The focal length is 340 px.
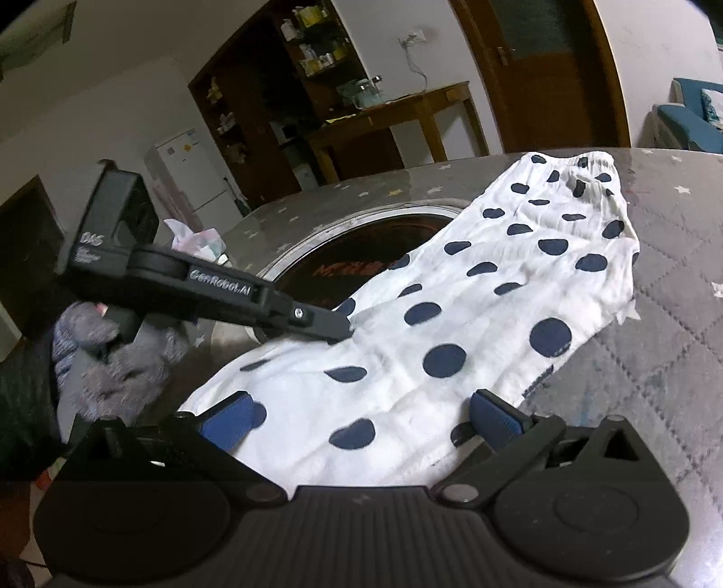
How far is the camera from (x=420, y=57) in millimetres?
1717

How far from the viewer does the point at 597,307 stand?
14.0 cm

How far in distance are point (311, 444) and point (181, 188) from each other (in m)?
3.49

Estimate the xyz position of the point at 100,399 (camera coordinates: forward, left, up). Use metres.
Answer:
(0.150, 0.154, -0.051)

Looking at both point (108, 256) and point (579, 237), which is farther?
point (579, 237)

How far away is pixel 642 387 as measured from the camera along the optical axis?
0.12m

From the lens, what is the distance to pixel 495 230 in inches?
10.29

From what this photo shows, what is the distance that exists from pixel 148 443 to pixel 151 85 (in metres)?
4.38

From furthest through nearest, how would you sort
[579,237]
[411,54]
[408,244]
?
1. [411,54]
2. [408,244]
3. [579,237]

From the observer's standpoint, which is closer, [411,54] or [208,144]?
[411,54]

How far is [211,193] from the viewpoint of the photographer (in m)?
3.17

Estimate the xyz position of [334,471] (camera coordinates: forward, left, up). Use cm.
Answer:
(13.6, 1.1, -6.9)

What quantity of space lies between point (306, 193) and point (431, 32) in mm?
1786

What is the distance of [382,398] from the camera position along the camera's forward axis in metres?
0.16

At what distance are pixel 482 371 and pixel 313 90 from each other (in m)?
3.00

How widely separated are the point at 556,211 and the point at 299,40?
3023 mm

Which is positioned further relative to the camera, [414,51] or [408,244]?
[414,51]

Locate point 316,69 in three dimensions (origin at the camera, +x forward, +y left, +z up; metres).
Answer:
(2.262, 0.372, 2.055)

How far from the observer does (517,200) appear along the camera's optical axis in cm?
29.5

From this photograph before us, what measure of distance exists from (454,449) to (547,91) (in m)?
2.39

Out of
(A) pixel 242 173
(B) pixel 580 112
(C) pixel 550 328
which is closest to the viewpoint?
(C) pixel 550 328

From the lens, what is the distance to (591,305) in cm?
14.0

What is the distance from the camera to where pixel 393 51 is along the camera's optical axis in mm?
1778
